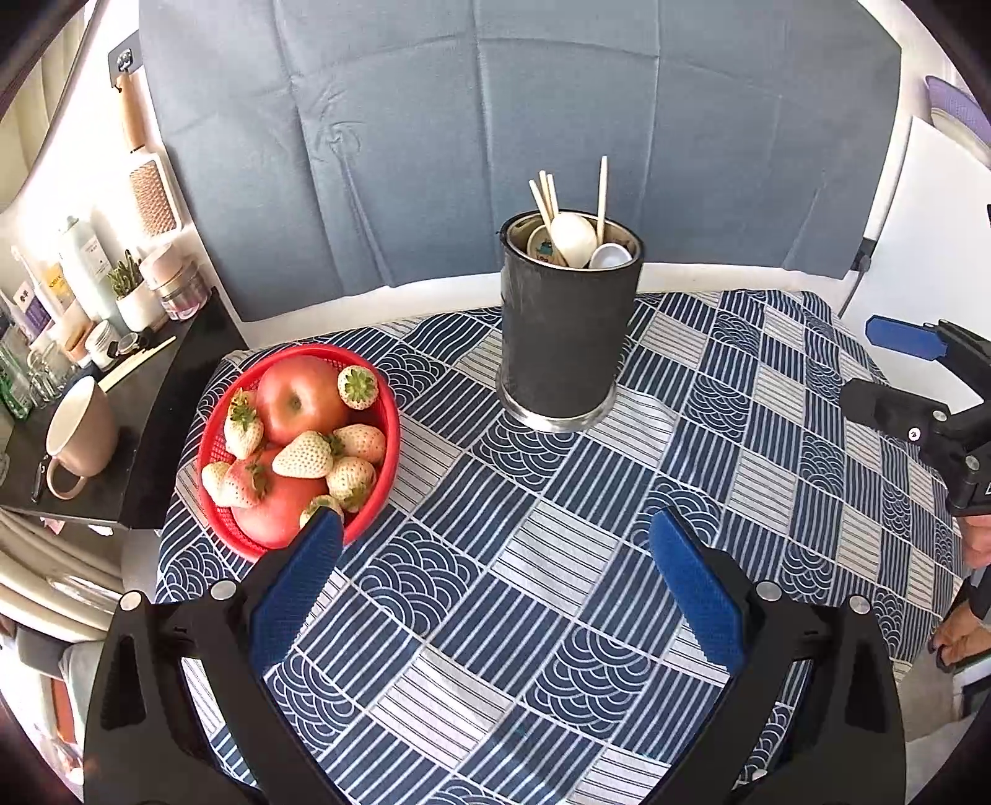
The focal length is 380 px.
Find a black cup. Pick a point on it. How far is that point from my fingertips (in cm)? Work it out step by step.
Where the fingertips would meet: at (493, 502), depth ≈ 13.1 cm
Black cup: at (565, 319), depth ≈ 25.5 cm
Ahead = object depth - fingertip depth = 25.5 - 13.1 = 12.4 cm
Right of the fingertips ≈ 5.0 cm
Down from the fingertips ≈ -9.2 cm
Distance = √(ahead² + right² + down²) = √(12.4² + 5.0² + (-9.2)²) = 16.2 cm
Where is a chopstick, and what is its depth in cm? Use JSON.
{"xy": [600, 221], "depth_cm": 27.7}
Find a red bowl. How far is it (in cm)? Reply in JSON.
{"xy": [383, 415], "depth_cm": 27.2}
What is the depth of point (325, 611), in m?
0.240
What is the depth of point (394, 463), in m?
0.247
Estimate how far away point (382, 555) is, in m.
0.272
